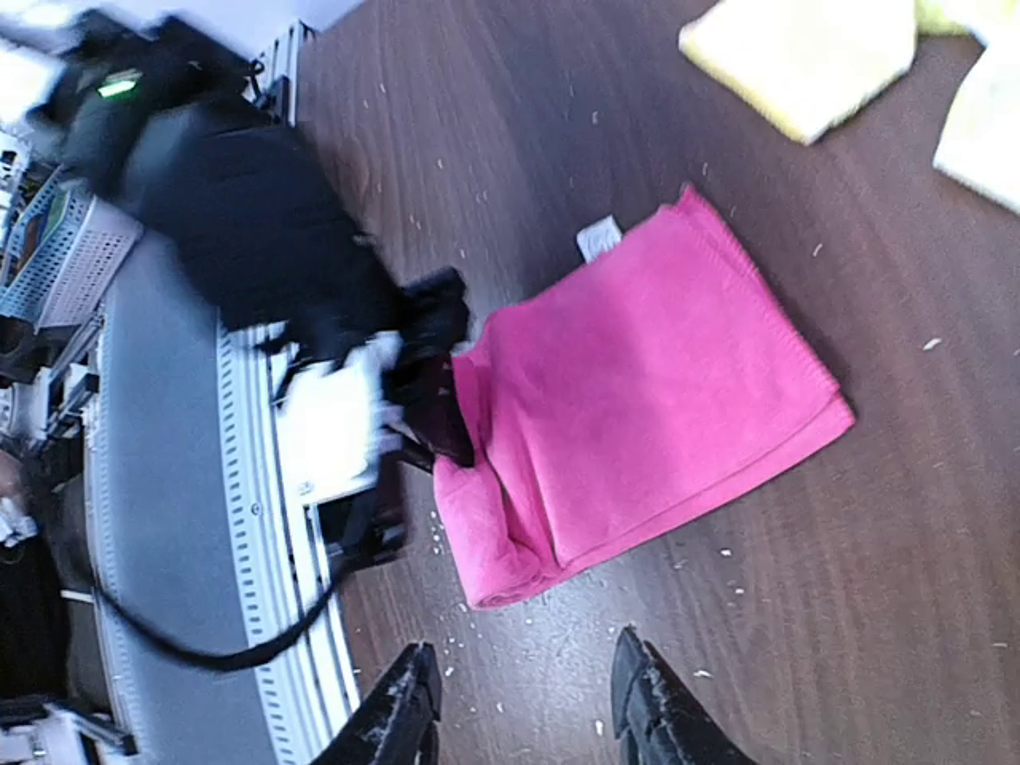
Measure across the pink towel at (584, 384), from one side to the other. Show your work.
Real size ≈ 15.2 cm
Opposite edges: (531, 301), (675, 527)
Size in pixels = √((675 − 531)² + (527 − 301)²) = 268 px
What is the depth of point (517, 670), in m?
0.29
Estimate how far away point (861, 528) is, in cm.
22.2
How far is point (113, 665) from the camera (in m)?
0.54
